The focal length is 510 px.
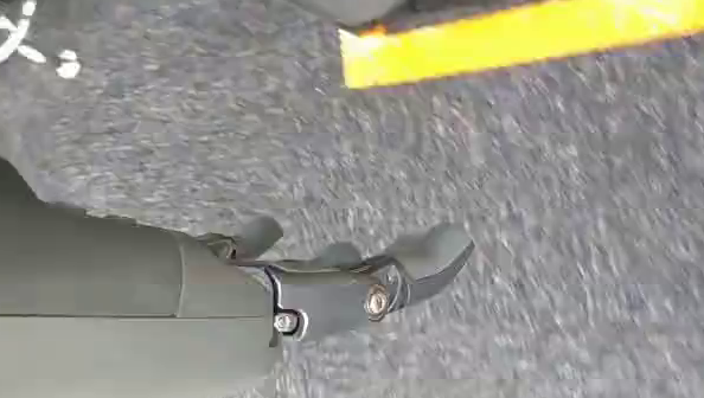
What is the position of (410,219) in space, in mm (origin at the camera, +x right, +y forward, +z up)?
(81, 723, -28)

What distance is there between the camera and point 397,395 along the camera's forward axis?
0.762 m

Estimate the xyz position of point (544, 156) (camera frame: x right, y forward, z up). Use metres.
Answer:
(0.241, 0.652, 0.054)

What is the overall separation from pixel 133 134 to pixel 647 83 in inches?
30.40

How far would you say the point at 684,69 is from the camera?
58.4 cm

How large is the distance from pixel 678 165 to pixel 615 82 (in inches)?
4.70

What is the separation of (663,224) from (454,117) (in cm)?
27.7

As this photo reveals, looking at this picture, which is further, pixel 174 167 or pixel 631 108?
pixel 174 167

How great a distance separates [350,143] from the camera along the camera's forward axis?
0.737 m

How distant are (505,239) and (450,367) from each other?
0.651ft

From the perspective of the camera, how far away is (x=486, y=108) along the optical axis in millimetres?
663

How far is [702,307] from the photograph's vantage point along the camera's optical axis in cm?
62.2

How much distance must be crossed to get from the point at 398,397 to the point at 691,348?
1.239 feet

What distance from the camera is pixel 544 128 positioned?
64.5 cm

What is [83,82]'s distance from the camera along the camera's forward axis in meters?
0.892

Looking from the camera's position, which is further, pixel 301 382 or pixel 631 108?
pixel 301 382

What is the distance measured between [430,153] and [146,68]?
0.502 meters

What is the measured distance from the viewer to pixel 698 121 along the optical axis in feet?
1.931

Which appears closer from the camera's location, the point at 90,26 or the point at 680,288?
the point at 680,288

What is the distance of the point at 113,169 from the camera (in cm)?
89.6

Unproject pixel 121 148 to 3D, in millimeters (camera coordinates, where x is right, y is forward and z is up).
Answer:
(-407, 884, 89)
